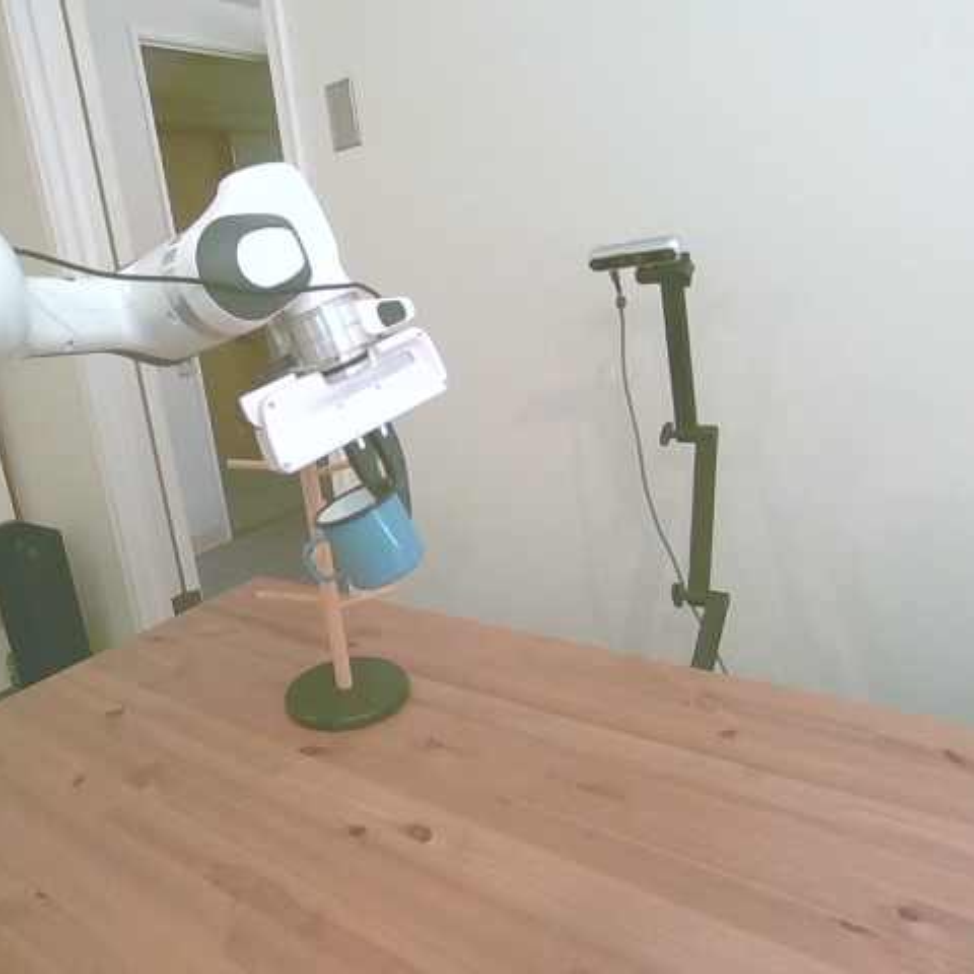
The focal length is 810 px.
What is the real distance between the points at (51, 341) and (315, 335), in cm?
21.5
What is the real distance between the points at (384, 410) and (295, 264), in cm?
16.8
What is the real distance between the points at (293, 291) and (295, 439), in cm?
13.3
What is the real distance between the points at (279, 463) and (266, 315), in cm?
13.5
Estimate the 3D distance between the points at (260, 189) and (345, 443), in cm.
23.4
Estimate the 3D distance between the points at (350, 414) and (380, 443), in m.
0.045
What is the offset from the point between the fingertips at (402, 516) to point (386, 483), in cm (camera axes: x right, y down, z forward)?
-1.6, -3.2, -2.2
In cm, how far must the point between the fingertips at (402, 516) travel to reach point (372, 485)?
4.5
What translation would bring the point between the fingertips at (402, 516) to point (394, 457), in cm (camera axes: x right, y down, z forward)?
-0.8, -5.7, -1.9
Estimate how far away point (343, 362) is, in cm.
72.8
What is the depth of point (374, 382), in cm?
75.6
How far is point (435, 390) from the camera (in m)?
0.787
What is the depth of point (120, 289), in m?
0.685
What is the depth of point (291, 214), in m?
0.683
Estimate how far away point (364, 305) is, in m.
0.726
